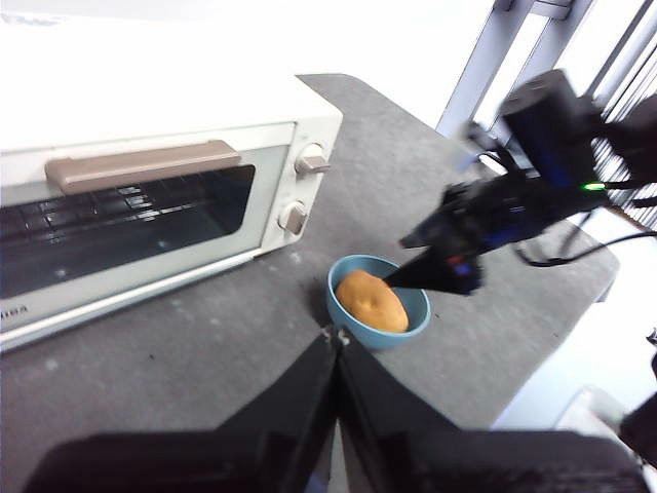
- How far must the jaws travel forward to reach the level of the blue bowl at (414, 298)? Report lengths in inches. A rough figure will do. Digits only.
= 15
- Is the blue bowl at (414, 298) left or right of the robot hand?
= right
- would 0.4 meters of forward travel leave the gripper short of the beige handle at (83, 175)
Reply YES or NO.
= NO
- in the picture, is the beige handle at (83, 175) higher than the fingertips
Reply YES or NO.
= YES
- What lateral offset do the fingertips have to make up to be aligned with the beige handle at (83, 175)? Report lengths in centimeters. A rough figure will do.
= 16 left
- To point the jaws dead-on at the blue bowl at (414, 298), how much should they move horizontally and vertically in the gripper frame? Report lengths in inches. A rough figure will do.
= 4 right / 7 down
